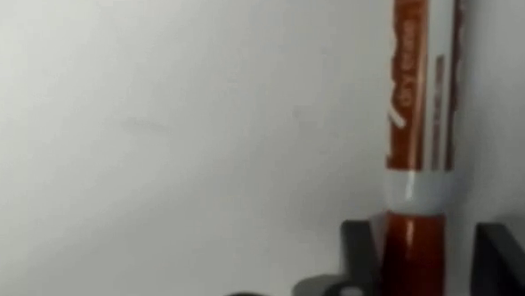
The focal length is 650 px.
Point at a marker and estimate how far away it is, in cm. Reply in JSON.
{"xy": [415, 126], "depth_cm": 16.2}
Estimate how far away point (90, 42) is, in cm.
17.3
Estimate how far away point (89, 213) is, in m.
0.180
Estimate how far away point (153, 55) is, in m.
0.174
